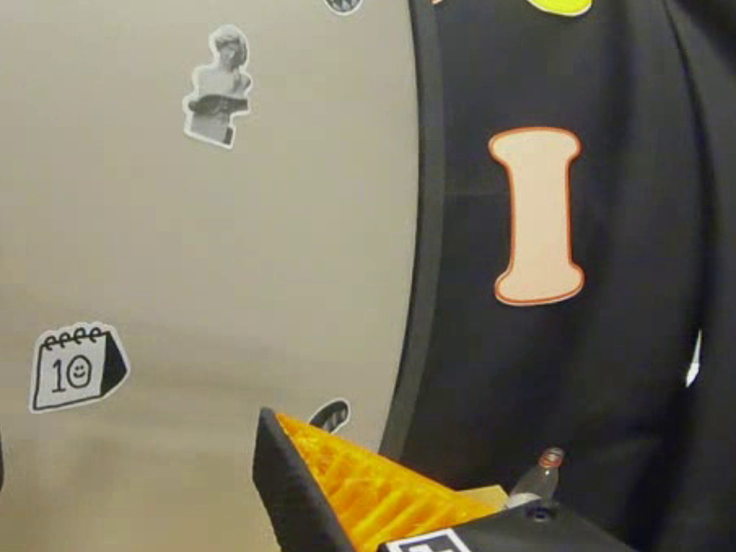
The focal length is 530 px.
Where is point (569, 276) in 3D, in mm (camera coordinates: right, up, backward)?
(336, -10, -831)

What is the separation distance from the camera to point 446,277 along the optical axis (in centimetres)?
78.8

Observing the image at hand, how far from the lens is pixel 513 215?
798 mm

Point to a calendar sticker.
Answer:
[74, 367]

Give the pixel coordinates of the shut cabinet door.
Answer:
[131, 191]

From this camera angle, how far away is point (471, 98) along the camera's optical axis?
2.493 feet

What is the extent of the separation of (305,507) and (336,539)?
2.0 centimetres

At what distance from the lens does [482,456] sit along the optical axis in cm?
85.4

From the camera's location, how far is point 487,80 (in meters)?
0.763

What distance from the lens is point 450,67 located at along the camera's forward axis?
0.748 metres

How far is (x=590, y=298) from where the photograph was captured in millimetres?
845

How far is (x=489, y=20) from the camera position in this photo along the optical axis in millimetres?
755

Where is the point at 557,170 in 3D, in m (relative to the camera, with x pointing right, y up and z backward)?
(0.316, 0.172, -0.804)
